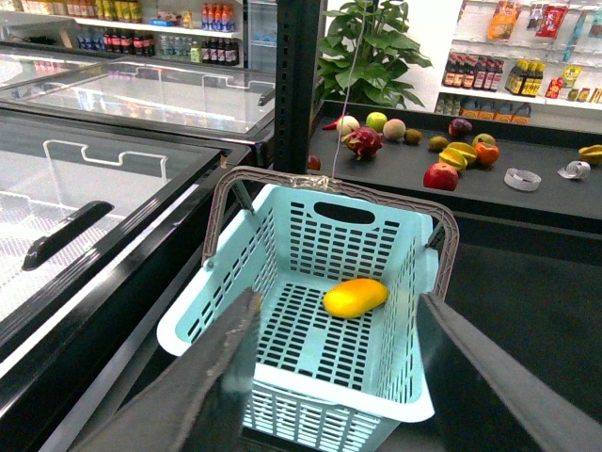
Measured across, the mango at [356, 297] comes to 6.5 cm.
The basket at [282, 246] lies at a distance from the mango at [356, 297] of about 17.1 cm.
